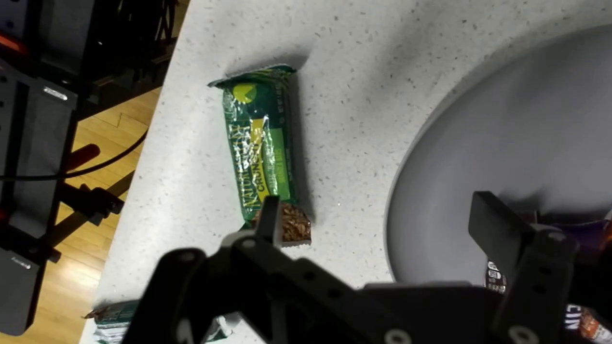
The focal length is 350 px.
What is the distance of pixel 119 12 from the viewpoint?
40.8cm

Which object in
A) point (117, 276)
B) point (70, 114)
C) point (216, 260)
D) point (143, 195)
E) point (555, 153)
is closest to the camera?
point (216, 260)

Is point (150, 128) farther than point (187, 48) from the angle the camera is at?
Yes

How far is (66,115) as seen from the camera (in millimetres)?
351

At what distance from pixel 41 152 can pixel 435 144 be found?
38.4 cm

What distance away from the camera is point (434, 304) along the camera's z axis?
9.1 cm

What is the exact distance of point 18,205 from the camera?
0.40 metres

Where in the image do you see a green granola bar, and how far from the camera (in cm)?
[256, 143], 23.3 cm

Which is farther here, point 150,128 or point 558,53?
point 150,128

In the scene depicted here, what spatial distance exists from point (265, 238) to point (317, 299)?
4.4 centimetres

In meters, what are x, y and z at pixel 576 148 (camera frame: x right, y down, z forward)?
(0.180, -0.016, 0.234)

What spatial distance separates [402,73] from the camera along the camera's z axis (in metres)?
0.23

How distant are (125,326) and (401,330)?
307 mm

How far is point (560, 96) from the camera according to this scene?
0.728 ft

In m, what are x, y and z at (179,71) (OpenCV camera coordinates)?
(-0.084, -0.067, 0.236)

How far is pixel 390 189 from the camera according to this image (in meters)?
0.25

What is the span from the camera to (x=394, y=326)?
0.241 feet

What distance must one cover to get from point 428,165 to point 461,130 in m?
0.03

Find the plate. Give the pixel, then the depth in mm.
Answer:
(446, 143), 239 mm
